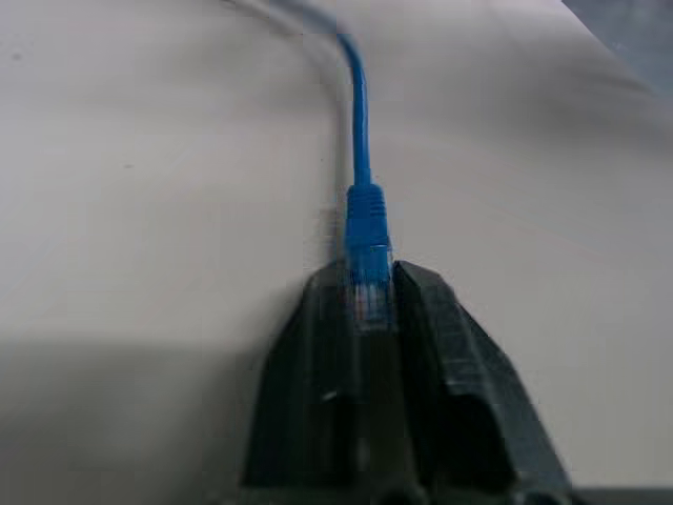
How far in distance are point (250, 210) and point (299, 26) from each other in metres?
0.111

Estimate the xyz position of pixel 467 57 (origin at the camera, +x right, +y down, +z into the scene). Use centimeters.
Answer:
(5.9, -8.7, 18.3)

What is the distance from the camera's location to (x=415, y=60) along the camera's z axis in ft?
0.568

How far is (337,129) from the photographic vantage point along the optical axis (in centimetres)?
13.6

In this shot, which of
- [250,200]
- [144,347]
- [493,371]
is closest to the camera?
[493,371]

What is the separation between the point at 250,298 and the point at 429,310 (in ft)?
0.136

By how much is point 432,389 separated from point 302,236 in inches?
2.18

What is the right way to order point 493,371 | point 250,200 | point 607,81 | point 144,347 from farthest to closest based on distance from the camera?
point 607,81
point 250,200
point 144,347
point 493,371

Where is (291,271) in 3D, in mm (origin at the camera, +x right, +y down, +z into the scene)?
(-10, 5, 99)

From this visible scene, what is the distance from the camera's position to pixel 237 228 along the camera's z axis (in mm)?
107

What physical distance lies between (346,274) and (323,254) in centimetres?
1.8

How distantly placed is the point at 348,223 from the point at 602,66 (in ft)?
0.576

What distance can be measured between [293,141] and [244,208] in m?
0.032

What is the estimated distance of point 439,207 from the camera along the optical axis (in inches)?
4.60

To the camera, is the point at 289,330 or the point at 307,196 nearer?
the point at 289,330

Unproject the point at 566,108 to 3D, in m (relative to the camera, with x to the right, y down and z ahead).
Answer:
(0.093, -0.058, 0.165)

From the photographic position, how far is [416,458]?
6.9cm

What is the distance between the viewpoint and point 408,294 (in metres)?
0.082

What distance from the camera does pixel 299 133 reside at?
0.133m

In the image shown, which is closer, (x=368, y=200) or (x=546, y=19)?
(x=368, y=200)

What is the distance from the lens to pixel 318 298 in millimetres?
78

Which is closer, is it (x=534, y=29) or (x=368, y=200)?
(x=368, y=200)

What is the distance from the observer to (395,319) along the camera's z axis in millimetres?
87
